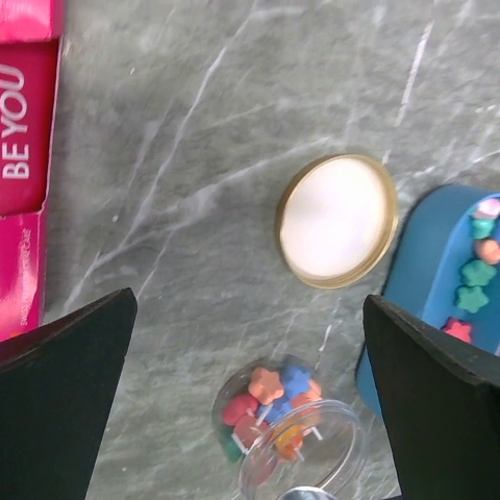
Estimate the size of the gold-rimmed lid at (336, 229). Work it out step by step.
Real size ≈ 8.7 cm
Endpoints: (336, 154), (336, 286)
Apparent size = 286 - 154 = 132 px
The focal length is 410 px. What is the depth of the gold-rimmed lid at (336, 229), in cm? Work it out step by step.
Distance = focal length × real size / apparent size = 410 × 8.7 / 132 = 27.0 cm
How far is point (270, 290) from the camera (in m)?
0.259
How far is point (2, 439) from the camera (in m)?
0.075
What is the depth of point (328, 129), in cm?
23.8
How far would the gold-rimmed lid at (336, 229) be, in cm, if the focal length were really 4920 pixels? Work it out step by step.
Distance = focal length × real size / apparent size = 4920 × 8.7 / 132 = 324.3 cm
